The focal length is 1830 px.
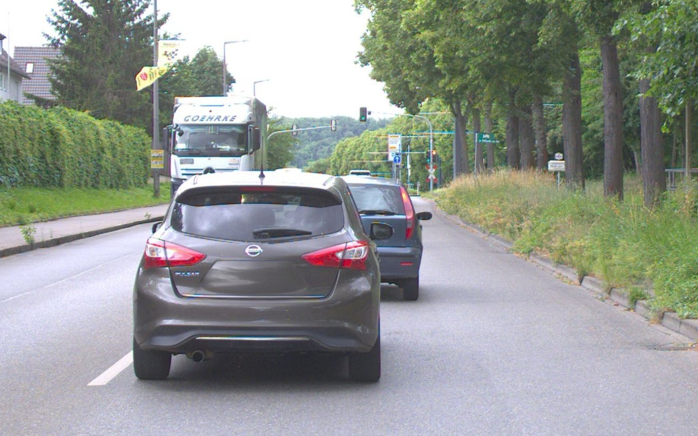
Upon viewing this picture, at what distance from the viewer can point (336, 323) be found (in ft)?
40.4

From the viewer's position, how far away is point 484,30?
178ft

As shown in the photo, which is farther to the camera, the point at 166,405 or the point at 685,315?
the point at 685,315

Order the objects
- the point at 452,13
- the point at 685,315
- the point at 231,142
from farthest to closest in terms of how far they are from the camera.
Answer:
the point at 231,142, the point at 452,13, the point at 685,315

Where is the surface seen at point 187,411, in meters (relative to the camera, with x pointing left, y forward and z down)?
(1.04, 11.83, 1.24)

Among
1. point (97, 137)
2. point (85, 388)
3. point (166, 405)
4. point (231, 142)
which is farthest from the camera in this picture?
point (97, 137)

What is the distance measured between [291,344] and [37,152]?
5063 centimetres

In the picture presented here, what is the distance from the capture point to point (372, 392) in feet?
42.2

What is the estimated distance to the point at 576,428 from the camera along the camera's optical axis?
11125 mm

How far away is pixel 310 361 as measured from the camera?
43.0ft

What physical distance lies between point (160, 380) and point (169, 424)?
1.78m

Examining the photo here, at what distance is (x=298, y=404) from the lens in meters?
12.2

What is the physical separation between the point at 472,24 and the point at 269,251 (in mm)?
43127

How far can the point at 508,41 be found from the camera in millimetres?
49652

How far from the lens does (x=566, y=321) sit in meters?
19.3

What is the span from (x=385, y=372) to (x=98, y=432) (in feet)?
8.66

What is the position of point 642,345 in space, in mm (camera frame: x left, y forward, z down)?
(-2699, 16779, 1162)

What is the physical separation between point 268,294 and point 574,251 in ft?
56.1

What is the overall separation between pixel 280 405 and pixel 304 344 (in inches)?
17.5

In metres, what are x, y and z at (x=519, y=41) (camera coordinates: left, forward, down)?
(-4.63, 49.49, -4.77)

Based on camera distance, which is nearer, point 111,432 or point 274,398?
point 111,432

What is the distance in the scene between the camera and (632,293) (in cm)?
2235

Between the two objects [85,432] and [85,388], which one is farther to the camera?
[85,388]
